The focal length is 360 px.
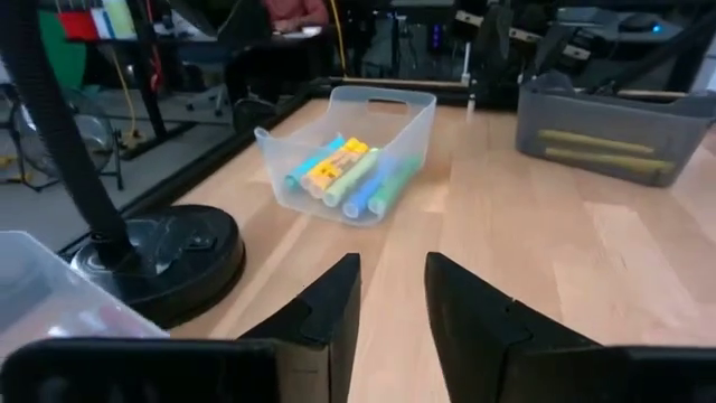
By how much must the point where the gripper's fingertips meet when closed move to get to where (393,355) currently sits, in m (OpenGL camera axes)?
(0.010, -0.076, -0.120)

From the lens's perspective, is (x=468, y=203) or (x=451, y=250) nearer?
(x=451, y=250)

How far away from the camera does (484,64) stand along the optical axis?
0.455m

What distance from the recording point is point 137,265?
0.857ft

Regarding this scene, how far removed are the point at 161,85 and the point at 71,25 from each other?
1662 mm

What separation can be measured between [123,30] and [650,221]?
263.1cm

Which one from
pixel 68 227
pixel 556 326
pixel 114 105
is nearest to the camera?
pixel 556 326

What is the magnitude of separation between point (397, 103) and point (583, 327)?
13.20 inches

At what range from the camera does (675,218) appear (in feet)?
1.154

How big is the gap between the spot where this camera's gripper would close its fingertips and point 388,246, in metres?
0.216

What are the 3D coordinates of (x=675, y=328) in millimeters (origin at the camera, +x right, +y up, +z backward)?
(213, -84, -243)

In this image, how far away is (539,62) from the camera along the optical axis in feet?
1.372

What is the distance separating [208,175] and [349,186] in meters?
0.209

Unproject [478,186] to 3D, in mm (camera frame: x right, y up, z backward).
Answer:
(133, 21, -413)

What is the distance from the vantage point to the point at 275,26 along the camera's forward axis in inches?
84.00

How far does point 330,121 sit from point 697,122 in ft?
1.332

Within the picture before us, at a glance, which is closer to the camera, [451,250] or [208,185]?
[451,250]

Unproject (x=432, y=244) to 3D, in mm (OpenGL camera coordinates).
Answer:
(64, -35, -324)

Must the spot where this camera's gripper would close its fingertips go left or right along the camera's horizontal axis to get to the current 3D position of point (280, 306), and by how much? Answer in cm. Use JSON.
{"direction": "left", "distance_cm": 7.0}

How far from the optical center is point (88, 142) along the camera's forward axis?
86.42 inches

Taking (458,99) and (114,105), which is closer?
(458,99)

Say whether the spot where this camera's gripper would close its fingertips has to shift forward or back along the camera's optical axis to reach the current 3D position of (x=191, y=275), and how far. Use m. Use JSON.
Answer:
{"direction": "forward", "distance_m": 0.145}

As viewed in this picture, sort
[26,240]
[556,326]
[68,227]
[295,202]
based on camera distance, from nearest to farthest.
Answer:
[556,326]
[26,240]
[295,202]
[68,227]

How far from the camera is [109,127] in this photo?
2192mm

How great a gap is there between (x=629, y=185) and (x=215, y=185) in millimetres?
480

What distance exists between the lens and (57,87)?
8.75 inches

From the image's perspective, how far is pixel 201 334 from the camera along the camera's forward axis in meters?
0.247
